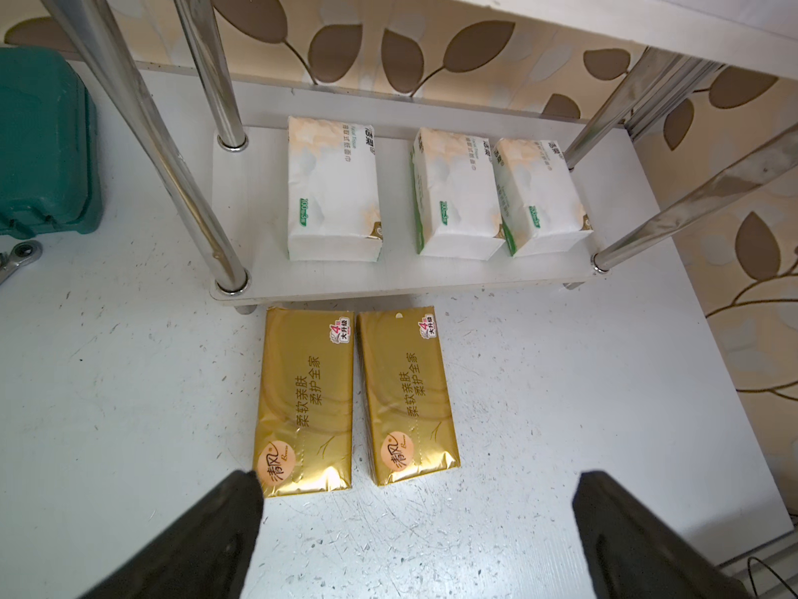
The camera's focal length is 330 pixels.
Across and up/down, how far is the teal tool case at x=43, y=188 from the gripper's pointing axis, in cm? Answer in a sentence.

The sideways and vertical offset from the gripper's axis to the teal tool case at x=43, y=188 is 34.7 cm to the left and 3.4 cm up.

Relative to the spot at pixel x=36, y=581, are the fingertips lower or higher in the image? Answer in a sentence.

The fingertips are higher in the image.

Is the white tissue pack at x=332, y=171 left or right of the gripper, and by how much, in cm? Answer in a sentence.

Lining my fingers up with the white tissue pack at x=332, y=171 takes a sideways move of 8.4 cm to the left.

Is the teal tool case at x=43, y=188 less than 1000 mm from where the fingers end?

yes

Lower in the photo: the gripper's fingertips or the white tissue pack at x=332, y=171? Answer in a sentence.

In the photo, the gripper's fingertips appear lower than the white tissue pack at x=332, y=171.

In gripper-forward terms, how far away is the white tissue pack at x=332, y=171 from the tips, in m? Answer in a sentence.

To be level with the white tissue pack at x=332, y=171, the gripper must still advance 0.282 m.

